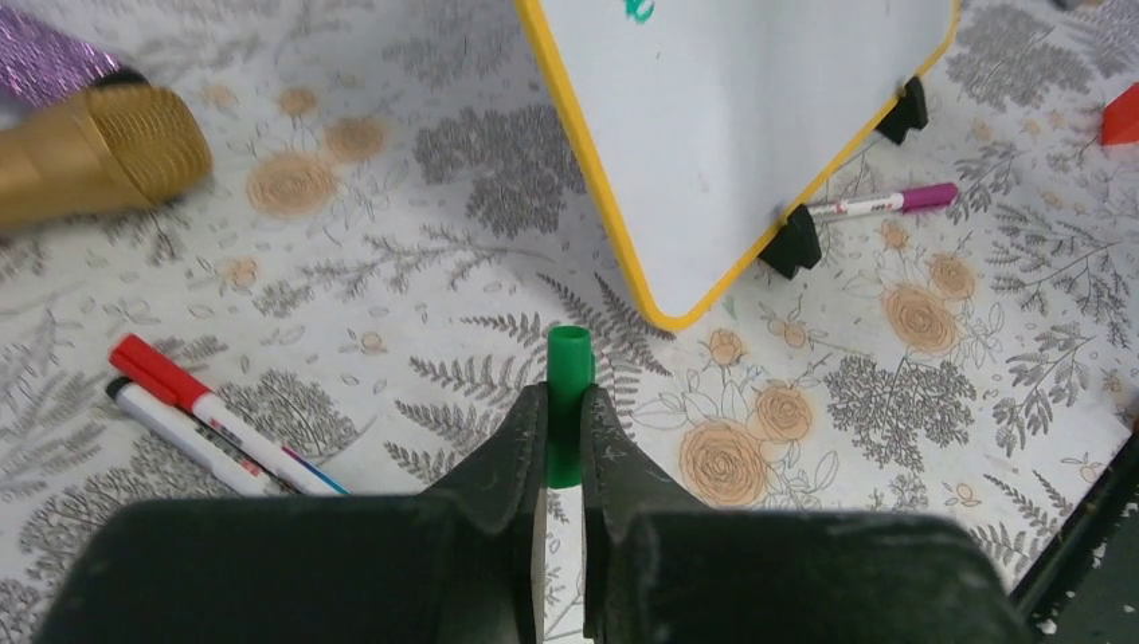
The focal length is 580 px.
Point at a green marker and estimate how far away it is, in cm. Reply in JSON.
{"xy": [571, 362], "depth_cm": 13.8}
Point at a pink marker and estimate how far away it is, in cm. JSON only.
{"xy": [927, 197], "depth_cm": 33.4}
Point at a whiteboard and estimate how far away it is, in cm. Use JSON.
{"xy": [721, 97], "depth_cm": 23.8}
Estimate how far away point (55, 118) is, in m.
0.216
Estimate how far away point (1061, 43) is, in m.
0.462
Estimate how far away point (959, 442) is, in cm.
27.4
